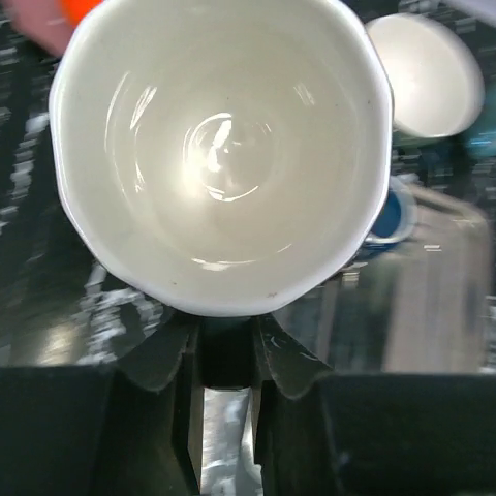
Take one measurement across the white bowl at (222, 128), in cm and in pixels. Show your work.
Real size ≈ 7.8 cm
Edges: (55, 158), (389, 158)
Size in pixels = 389 - 55 = 334 px
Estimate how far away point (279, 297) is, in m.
0.103
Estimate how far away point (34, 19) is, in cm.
40.5
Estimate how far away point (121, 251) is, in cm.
9.7
